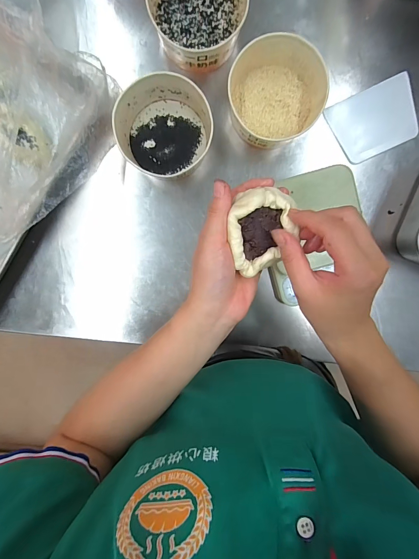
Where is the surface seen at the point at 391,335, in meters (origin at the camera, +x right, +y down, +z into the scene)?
(0.310, 0.094, 0.520)

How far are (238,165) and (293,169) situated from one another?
88mm

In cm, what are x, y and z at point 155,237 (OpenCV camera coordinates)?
(-9.2, -7.1, 51.7)

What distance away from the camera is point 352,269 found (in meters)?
0.231

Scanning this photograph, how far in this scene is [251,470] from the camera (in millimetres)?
205

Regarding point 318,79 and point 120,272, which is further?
point 120,272

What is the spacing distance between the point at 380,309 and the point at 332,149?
0.274 metres

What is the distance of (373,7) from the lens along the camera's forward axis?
0.497m

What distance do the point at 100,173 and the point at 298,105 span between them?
31.8 cm

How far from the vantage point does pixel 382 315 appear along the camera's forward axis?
0.515m

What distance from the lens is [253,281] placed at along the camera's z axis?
304mm

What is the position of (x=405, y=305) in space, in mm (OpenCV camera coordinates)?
(328, 44, 512)

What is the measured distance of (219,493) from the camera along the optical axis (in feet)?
0.615

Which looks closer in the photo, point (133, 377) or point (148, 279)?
point (133, 377)

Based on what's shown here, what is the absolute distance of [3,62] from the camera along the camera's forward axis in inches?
16.45

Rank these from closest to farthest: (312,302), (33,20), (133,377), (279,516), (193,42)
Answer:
1. (279,516)
2. (312,302)
3. (133,377)
4. (33,20)
5. (193,42)

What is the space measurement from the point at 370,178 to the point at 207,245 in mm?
361

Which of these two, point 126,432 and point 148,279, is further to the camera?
point 148,279

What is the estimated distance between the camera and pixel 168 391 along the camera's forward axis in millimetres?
305

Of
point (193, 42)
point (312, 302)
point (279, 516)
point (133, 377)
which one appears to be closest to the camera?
point (279, 516)

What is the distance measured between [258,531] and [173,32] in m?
0.566

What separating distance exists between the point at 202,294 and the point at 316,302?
3.87 inches

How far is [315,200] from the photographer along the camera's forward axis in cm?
45.3
